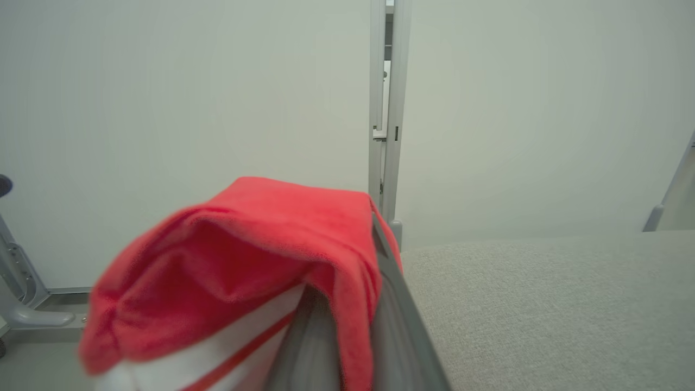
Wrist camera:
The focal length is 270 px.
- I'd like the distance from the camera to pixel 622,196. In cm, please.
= 79.9
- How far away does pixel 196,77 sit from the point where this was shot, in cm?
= 56.7
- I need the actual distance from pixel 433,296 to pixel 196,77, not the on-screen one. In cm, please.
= 62.4
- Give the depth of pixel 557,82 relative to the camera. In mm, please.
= 644
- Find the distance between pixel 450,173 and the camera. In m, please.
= 0.717
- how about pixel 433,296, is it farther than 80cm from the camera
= no
